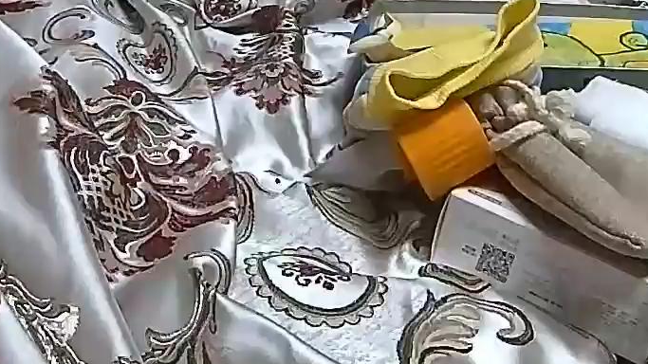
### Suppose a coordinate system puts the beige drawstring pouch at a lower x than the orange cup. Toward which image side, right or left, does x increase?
Left

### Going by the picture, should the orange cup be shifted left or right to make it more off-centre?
Right

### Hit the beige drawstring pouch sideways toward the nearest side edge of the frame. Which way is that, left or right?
Right

